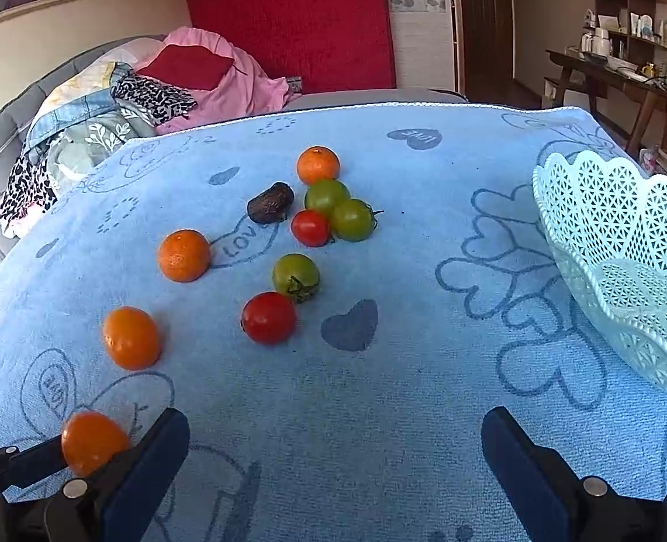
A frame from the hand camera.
Input: Please tell me the depth of the surface at (x=468, y=329) as seen from the camera. Roughly is fine. Answer in a sentence.
Output: The depth is 19 centimetres.
Input: How far from the camera would you say the surface at (x=359, y=518) is? Roughly is fine. Answer in a sentence.
Output: It's 12 centimetres away.
Input: I want the depth gap: how far behind the surface at (x=197, y=257) is the surface at (x=325, y=7)? Roughly is fine. Tell me briefly.
Output: 218 centimetres.
Input: What is the distance between the surface at (x=223, y=88) and the surface at (x=197, y=257), measured point to point? Roughly is fine. Tell me briefly.
Output: ~165 centimetres
Input: Is the surface at (x=223, y=88) more in the foreground than the surface at (x=510, y=227)? Reply YES or NO.
Output: NO
